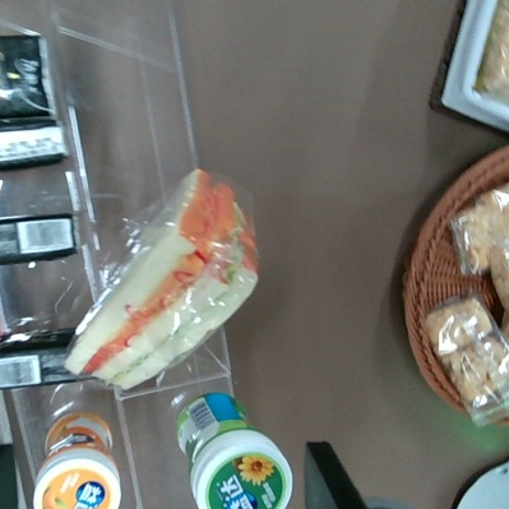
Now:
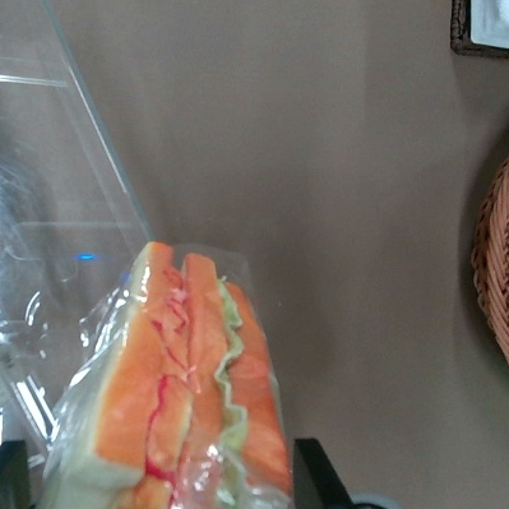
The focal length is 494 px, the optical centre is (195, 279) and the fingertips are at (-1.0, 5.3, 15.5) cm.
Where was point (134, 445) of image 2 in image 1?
[197, 237]
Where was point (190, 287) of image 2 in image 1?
[219, 197]
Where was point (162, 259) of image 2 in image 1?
[205, 179]
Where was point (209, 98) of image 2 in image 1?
[248, 94]
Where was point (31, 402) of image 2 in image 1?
[88, 260]
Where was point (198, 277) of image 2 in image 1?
[223, 194]
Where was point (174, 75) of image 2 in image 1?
[227, 71]
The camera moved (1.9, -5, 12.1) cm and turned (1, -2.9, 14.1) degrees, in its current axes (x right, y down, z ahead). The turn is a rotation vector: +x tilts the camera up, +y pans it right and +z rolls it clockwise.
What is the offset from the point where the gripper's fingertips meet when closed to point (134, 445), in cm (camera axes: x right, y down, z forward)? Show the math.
In image 1: (197, 237)
Lens distortion: small
Without the rotation = (197, 237) rotated by (-1, 2.9, -14.1) degrees = (213, 243)
Shift in y = 243 - 445 = -202 px
Pixels from centre = 243 - 279 = -36 px
Depth = (focal length * move down - pixels from centre * move ahead) / shift = (494 * (-5) - (-36) * 12.1) / (-202) = (-2470 - (-435.6)) / (-202) = -2034.4 / (-202) = 10.1 cm
Right of the camera = (x - centre x) * depth / focal length = (134 - 195) * 10.1 / 494 = -1.2 cm
Down from the camera = (y - centre y) * depth / focal length = (445 - 279) * 10.1 / 494 = 3.4 cm
From the fingertips = (right, down, depth) - fingertips = (-1.2, 3.4, 10.1) - (-1.0, 5.3, 15.5) = (-0.2, -1.9, -5.4) cm
Is that point where the fingertips would close? no
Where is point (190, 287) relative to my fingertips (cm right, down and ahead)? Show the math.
In image 1: (219, 197)
Lens distortion: small
Without the rotation = (219, 197) rotated by (-1, 2.9, -14.1) degrees = (224, 199)
Shift in y = 199 - 287 = -88 px
Pixels from centre = 199 - 279 = -80 px
Depth = (focal length * move down - pixels from centre * move ahead) / shift = (494 * (-5) - (-80) * 12.1) / (-88) = (-2470 - (-968)) / (-88) = -1502 / (-88) = 17.1 cm
Right of the camera = (x - centre x) * depth / focal length = (190 - 195) * 17.1 / 494 = -0.2 cm
Down from the camera = (y - centre y) * depth / focal length = (287 - 279) * 17.1 / 494 = 0.3 cm
From the fingertips = (right, down, depth) - fingertips = (-0.2, 0.3, 17.1) - (-1.0, 5.3, 15.5) = (0.8, -5.0, 1.6) cm
Is that point where the fingertips would close? no
